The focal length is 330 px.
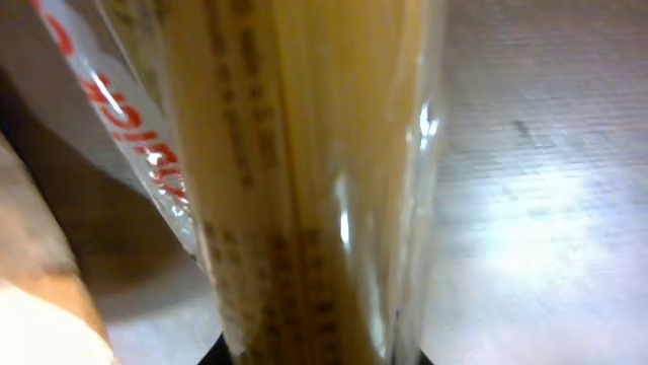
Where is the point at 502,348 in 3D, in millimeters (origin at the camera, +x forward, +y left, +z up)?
(160, -87, -81)

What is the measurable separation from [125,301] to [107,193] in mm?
50

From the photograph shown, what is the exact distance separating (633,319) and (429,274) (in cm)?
11.1

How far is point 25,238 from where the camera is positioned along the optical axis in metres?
0.094

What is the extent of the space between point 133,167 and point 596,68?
0.146 metres

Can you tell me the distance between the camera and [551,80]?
0.099 meters

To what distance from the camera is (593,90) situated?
101 mm

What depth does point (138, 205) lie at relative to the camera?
0.359 feet

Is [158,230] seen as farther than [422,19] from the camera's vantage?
Yes

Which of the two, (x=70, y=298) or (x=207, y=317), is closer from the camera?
(x=70, y=298)

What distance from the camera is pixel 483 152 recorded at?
109 millimetres

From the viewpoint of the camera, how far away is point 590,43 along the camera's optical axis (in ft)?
0.310

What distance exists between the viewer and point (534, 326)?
154 millimetres

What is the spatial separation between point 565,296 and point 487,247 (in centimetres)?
5.3

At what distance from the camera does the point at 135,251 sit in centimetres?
11.8

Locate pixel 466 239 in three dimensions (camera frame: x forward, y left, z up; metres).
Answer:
(0.126, -0.054, -0.022)

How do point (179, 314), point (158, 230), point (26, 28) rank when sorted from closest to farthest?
point (26, 28) → point (158, 230) → point (179, 314)
